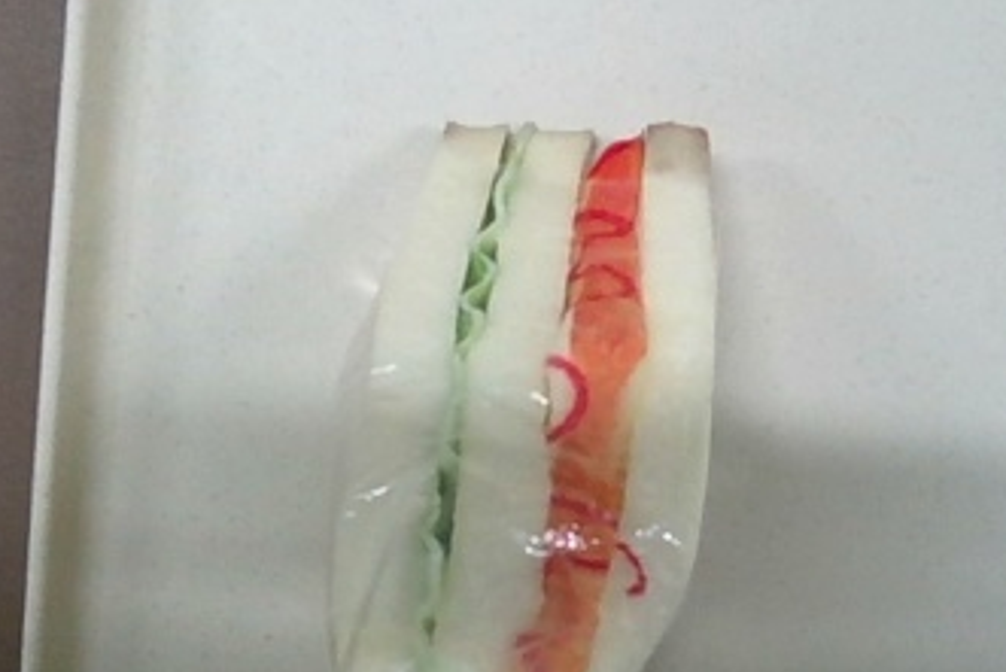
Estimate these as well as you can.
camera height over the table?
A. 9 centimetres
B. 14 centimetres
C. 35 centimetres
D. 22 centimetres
D
